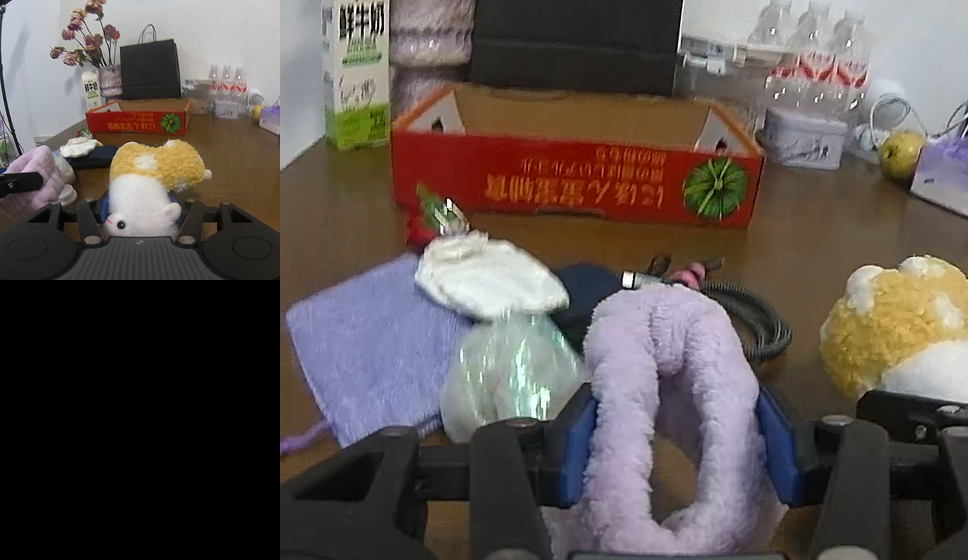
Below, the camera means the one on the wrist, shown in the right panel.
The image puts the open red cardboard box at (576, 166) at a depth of 471 mm.
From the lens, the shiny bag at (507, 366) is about 228 mm away.
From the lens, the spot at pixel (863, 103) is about 786 mm away.
